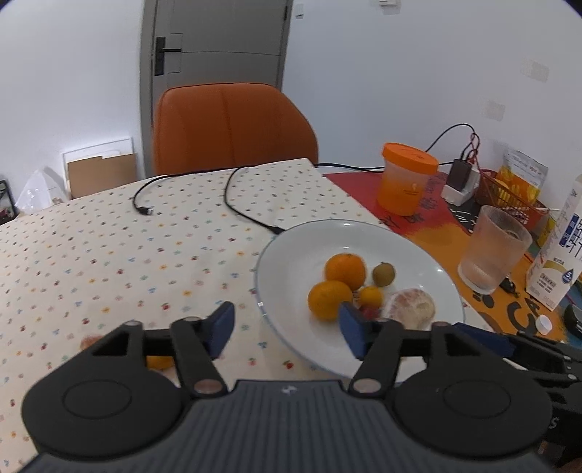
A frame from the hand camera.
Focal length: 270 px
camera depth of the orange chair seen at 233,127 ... 63.4 cm
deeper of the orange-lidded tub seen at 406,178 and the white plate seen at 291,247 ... the orange-lidded tub
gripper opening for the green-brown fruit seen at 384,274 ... 2.8 cm
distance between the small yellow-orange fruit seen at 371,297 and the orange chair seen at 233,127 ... 56.8 cm
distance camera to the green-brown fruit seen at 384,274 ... 27.3 cm
